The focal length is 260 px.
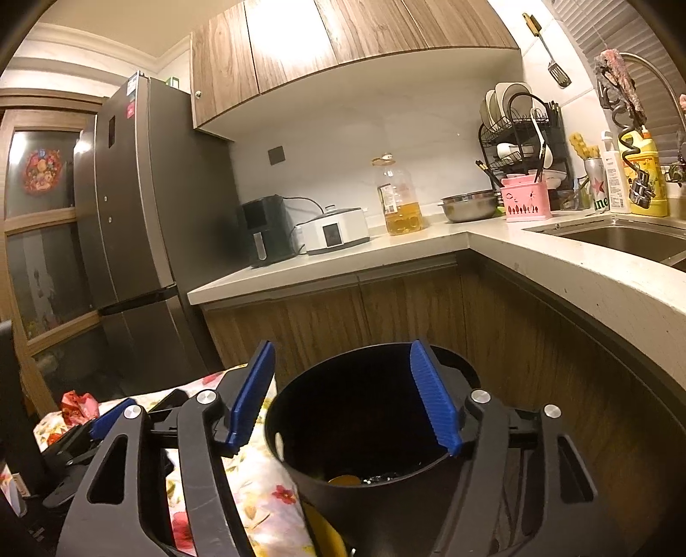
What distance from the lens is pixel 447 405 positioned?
0.078m

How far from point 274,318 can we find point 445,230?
633 mm

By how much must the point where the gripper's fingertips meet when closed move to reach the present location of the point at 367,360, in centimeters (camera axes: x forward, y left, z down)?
(22.3, -3.4, 7.3)

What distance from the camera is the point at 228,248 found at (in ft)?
3.930

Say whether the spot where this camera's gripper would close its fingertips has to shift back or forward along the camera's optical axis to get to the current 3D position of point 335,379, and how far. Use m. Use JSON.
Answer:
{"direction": "forward", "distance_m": 0.215}

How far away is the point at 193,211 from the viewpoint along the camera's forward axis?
979 millimetres

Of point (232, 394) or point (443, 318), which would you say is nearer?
point (232, 394)

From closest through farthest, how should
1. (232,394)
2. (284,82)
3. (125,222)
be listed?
(232,394)
(125,222)
(284,82)

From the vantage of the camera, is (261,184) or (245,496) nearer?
(245,496)

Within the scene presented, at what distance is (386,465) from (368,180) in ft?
3.846

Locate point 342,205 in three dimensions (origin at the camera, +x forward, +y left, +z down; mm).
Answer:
(1268, -5, -368)

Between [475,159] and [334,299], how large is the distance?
0.998m

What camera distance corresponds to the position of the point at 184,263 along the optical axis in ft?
2.952

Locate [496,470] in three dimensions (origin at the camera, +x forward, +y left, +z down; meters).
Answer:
(0.047, -0.041, 0.050)

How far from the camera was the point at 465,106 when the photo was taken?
102.5 cm

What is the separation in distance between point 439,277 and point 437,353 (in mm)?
462

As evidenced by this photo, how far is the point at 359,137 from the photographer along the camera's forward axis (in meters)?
1.179

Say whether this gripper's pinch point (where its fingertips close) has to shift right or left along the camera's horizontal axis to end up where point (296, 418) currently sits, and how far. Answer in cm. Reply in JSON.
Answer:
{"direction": "left", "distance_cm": 5.6}

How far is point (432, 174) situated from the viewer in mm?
1160

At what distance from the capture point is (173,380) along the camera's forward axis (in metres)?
0.872

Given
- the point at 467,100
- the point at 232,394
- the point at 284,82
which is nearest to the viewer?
the point at 232,394

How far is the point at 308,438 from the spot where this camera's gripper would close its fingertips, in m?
0.242

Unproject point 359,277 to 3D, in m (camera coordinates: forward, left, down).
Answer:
(0.770, -0.051, -0.009)

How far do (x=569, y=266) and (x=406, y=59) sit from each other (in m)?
1.059

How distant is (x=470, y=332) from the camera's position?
2.421 ft

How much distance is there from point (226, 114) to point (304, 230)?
2.182 feet

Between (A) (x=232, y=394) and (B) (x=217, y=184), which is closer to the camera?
(A) (x=232, y=394)
